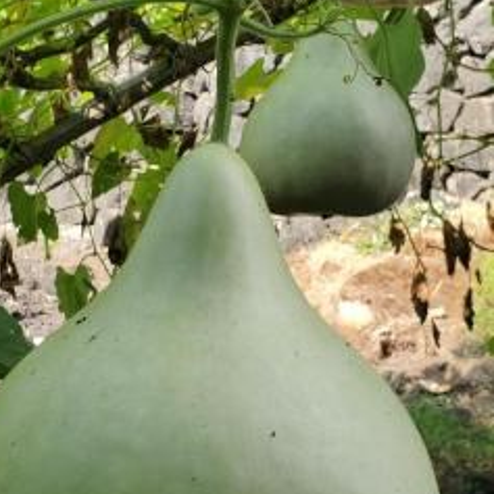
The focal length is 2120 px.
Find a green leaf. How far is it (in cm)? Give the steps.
Position in the image: (399, 53)
Edges: (397, 19), (405, 99)
Apparent size = √((405 − 397)² + (99 − 19)²) = 80 px
True size ≈ 9.2 cm
Distance = focal length × true size / apparent size = 2120 × 9.2 / 80 = 243.8 cm
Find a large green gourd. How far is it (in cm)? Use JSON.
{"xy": [196, 482], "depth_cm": 129.8}
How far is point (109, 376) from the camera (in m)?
1.337
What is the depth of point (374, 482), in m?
1.330
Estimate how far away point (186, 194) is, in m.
1.398
